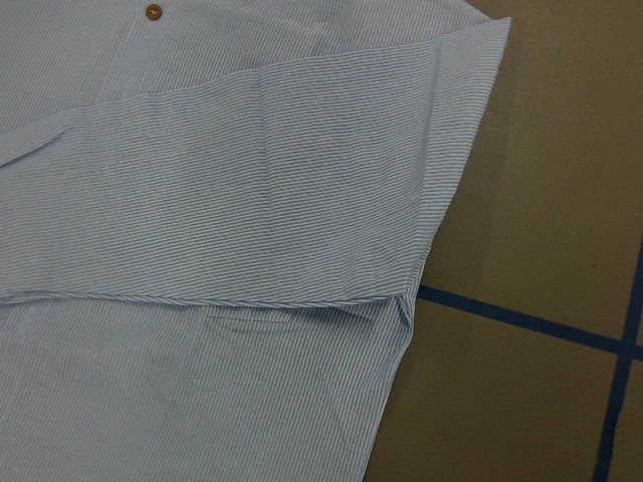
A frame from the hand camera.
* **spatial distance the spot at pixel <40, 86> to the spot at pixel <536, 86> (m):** 0.38
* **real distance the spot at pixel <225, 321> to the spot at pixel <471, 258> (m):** 0.18
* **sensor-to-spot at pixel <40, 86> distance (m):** 0.36
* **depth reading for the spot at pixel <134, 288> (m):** 0.33
